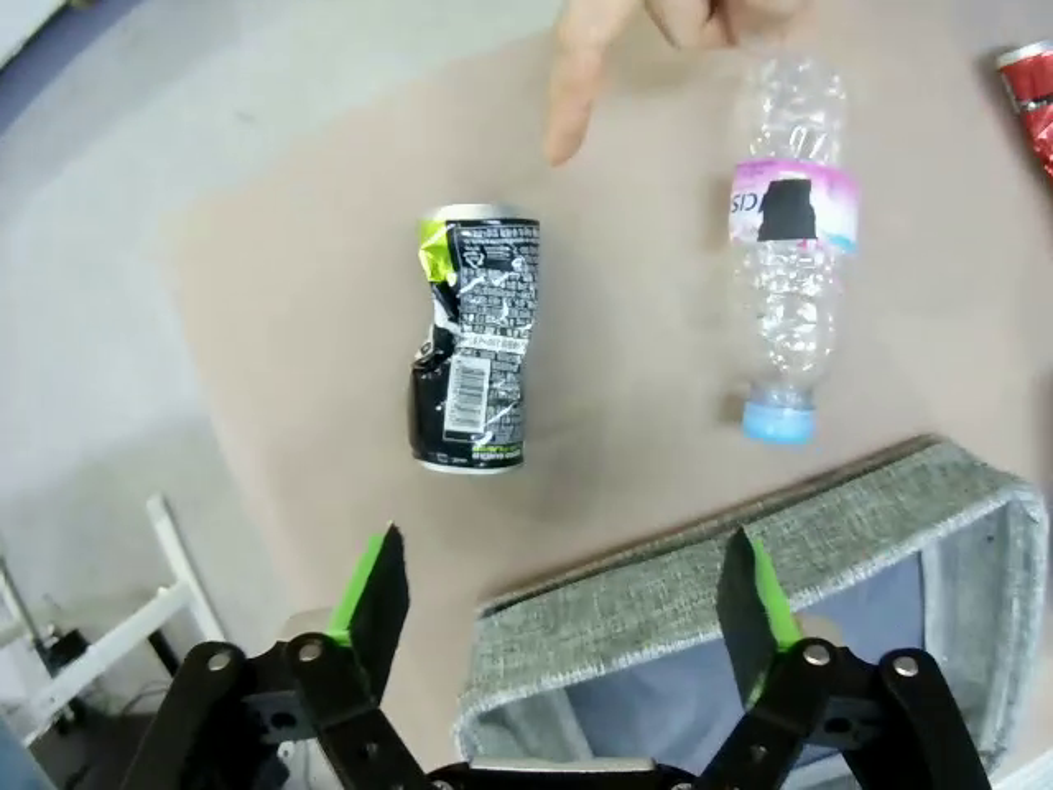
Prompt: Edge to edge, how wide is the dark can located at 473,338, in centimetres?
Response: 4.0cm.

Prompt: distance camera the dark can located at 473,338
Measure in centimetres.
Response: 23.8cm.

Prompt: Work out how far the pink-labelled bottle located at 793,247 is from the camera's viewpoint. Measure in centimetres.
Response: 21.4cm.

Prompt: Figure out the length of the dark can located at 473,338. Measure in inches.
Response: 4.3in.

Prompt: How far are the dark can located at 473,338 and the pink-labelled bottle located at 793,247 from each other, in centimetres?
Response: 13.3cm.

